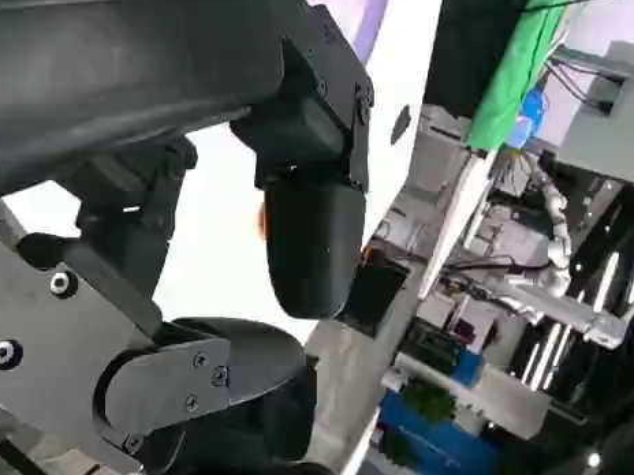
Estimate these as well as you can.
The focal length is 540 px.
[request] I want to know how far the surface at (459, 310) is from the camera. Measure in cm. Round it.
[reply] Estimated at 471cm.
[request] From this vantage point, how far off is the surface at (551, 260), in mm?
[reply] The depth is 2448mm.
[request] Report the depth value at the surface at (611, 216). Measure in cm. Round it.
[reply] About 466cm.
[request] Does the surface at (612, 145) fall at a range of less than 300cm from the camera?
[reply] Yes.
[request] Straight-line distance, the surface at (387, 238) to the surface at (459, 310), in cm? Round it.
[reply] Approximately 224cm.
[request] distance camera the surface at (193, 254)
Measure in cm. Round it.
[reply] Roughly 37cm from the viewpoint.
